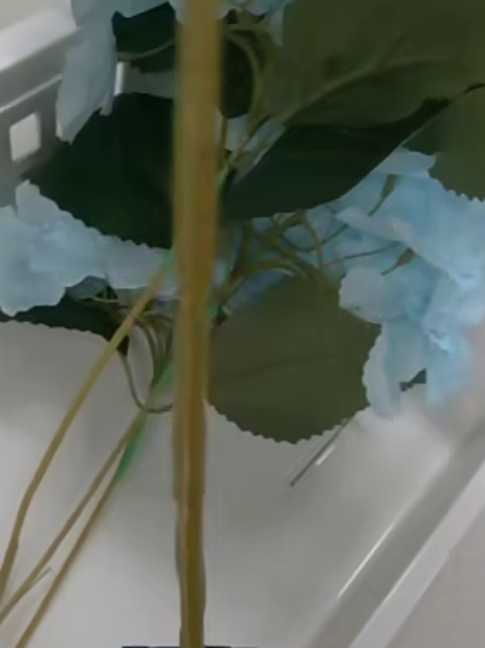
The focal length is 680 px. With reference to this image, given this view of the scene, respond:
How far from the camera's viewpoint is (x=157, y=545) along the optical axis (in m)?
0.29

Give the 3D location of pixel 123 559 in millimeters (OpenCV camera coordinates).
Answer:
(-51, 101, 287)

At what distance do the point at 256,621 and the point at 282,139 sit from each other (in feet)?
0.67

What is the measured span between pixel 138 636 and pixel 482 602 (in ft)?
0.57

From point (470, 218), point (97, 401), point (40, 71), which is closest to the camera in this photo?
point (470, 218)

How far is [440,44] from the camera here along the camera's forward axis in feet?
0.59

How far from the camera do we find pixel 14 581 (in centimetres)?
27.0

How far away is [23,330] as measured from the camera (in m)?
0.31

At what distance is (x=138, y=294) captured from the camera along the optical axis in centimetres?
27.8

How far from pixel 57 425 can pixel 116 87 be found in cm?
14.8

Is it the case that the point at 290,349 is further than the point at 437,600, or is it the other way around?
the point at 437,600

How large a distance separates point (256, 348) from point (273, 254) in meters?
0.04

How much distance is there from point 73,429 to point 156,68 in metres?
0.16

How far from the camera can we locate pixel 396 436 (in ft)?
1.15

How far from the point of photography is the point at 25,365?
1.002ft

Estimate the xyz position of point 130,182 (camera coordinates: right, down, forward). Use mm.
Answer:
(-41, -52, 248)

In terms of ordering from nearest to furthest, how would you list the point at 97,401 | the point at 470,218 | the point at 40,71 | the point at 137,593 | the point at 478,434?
1. the point at 470,218
2. the point at 40,71
3. the point at 137,593
4. the point at 97,401
5. the point at 478,434

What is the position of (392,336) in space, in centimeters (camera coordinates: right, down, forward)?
(5.2, 0.4, 24.2)

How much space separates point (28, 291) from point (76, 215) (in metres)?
0.04

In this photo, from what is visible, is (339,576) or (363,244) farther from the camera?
(339,576)

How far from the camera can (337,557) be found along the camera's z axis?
31.5 cm

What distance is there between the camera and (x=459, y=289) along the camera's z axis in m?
0.23

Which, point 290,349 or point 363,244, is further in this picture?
point 290,349
